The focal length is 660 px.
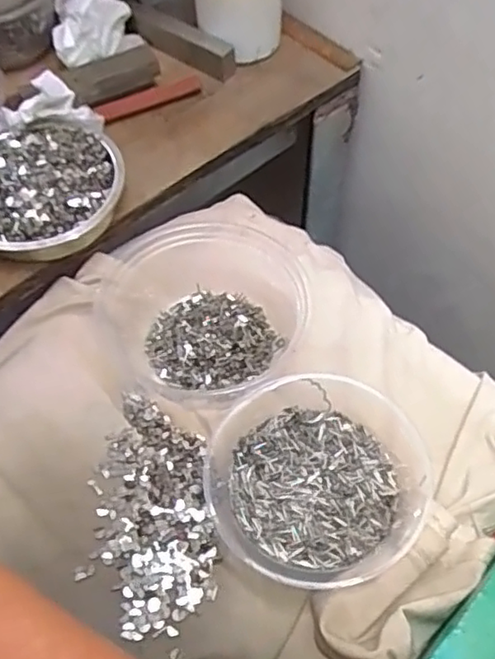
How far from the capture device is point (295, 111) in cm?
55.8

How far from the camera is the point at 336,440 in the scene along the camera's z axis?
390 mm

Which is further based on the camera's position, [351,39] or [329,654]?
[351,39]

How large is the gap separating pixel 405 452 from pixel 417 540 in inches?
2.58

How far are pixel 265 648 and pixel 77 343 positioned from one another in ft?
0.80

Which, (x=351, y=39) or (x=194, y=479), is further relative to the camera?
(x=351, y=39)

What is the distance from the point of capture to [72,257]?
0.48 meters

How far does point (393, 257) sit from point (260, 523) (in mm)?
412

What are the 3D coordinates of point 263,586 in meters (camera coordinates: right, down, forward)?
(0.009, 0.144, 0.361)

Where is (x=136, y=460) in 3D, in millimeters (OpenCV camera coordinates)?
(-70, 83, 411)

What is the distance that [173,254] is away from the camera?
1.544ft

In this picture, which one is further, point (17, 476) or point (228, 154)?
point (228, 154)

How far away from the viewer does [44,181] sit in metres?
0.49

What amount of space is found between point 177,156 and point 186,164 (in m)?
0.02

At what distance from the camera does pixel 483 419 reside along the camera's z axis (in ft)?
1.40

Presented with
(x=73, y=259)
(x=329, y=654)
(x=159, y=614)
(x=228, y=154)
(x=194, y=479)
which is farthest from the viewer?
(x=228, y=154)

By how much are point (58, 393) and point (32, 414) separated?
0.073 ft

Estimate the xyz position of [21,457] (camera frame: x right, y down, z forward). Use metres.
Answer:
(-0.146, 0.083, 0.421)

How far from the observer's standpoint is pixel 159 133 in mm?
558

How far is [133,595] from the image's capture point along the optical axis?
0.37 m

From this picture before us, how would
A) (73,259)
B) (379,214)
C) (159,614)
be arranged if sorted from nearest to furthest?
(159,614) < (73,259) < (379,214)

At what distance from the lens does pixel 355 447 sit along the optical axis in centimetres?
38.9

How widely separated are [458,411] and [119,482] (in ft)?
0.74
